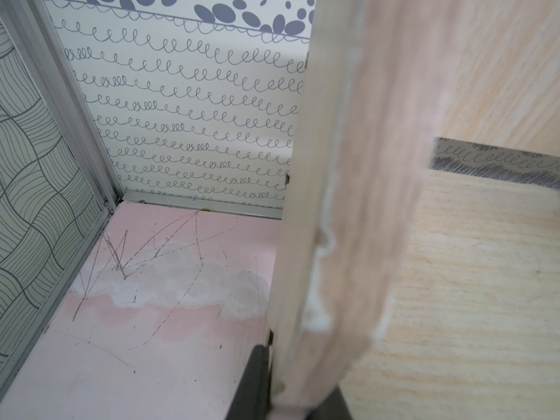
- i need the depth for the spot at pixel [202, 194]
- 50 cm
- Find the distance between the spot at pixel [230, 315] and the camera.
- 35 cm
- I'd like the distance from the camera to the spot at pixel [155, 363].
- 31 cm
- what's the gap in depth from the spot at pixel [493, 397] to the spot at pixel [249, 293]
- 27 cm
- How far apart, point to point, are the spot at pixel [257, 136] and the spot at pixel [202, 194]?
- 17 cm
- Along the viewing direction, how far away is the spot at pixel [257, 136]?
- 41 cm
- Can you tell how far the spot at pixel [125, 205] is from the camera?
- 46 cm
